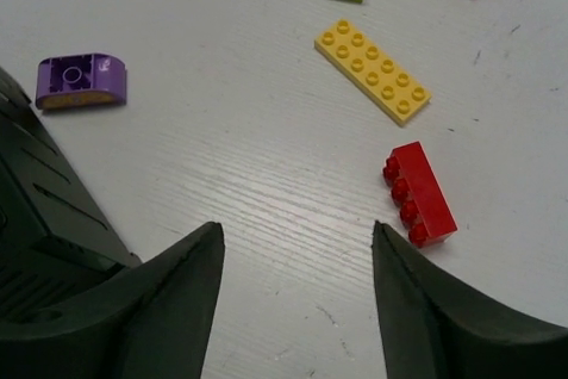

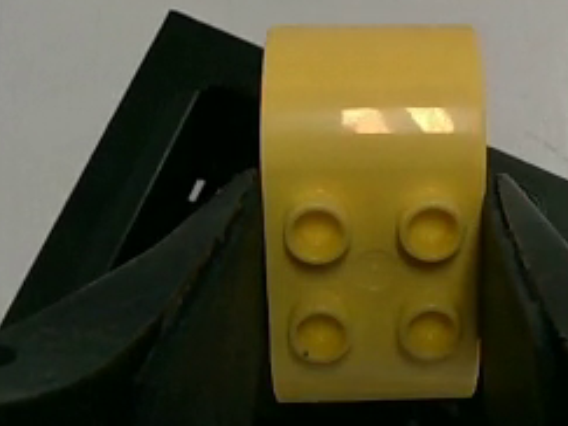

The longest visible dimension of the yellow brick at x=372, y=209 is 55 mm.
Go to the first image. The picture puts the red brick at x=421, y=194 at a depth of 296 mm.
